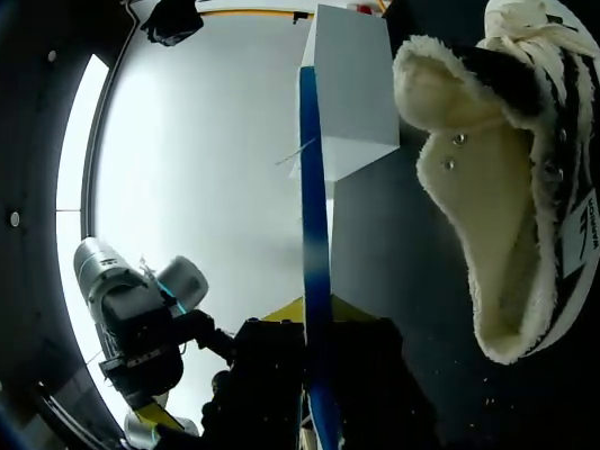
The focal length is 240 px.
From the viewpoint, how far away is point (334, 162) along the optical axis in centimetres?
45.7

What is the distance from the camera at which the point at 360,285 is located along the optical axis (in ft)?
1.549

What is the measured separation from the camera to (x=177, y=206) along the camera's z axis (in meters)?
1.369

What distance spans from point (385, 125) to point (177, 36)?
1406 millimetres

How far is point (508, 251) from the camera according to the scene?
4.54 inches

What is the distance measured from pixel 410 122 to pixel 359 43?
33.6 cm

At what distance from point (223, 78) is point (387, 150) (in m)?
1.536

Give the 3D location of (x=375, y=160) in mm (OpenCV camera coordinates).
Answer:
(138, -119, 412)

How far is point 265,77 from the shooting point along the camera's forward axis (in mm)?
1411

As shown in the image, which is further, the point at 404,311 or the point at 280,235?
the point at 280,235

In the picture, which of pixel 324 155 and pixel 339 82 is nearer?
pixel 339 82

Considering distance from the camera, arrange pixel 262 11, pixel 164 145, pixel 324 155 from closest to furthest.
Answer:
1. pixel 324 155
2. pixel 262 11
3. pixel 164 145

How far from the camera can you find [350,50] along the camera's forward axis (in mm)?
310

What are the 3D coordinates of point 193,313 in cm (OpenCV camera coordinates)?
(-11.6, 9.5, 22.5)

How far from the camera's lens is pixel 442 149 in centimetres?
10.7

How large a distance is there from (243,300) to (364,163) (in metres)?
1.261

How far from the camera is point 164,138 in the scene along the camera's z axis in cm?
134.2
